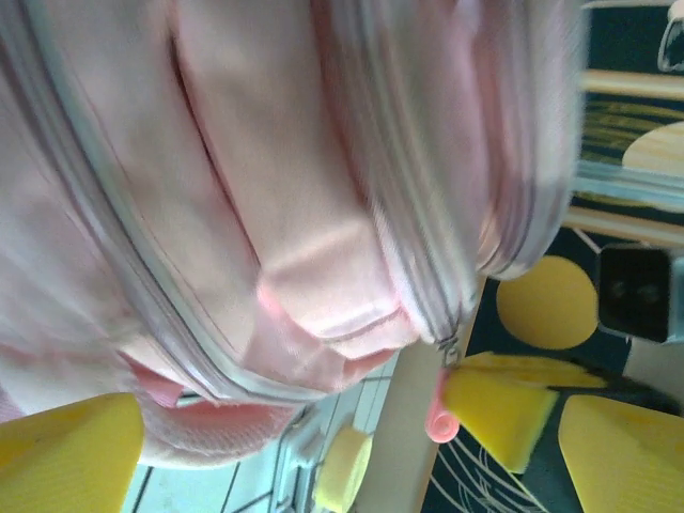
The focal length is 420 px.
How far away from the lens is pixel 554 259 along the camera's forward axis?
81.1cm

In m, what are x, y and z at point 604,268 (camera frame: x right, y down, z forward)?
(0.130, 0.005, 0.206)

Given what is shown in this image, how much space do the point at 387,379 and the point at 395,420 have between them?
11.7 centimetres

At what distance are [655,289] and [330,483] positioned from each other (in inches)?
17.44

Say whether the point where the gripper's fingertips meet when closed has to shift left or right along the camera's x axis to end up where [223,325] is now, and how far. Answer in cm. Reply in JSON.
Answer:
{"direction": "left", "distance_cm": 3.8}

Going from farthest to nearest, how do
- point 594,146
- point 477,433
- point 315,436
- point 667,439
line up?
point 594,146 → point 315,436 → point 477,433 → point 667,439

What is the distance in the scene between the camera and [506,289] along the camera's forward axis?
2.696ft

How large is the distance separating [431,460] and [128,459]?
798 millimetres

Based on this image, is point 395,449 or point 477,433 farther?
point 395,449

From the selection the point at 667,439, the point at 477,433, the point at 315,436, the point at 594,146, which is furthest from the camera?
the point at 594,146

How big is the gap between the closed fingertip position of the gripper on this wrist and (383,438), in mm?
784

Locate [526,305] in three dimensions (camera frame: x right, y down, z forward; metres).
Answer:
(0.357, 0.088, 0.806)

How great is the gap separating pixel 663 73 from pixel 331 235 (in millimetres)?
633

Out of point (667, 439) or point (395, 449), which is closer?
point (667, 439)

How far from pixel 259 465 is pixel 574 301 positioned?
676 mm

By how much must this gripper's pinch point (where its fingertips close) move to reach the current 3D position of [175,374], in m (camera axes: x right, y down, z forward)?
(-0.054, 0.003, 0.041)

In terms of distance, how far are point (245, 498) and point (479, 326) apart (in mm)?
597

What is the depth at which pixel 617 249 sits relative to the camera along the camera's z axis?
0.20 m

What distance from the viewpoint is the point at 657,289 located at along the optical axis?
0.18 meters

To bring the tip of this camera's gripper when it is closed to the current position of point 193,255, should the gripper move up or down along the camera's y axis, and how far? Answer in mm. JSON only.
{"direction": "up", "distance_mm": 35}

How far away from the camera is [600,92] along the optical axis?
612mm

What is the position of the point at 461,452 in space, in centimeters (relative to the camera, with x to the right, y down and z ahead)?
(22.4, 35.8, 77.7)

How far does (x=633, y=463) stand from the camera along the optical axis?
0.234ft

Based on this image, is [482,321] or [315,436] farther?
[482,321]

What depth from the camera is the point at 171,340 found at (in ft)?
0.42

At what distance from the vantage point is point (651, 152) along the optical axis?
70.1cm

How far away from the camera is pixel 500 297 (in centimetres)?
82.1
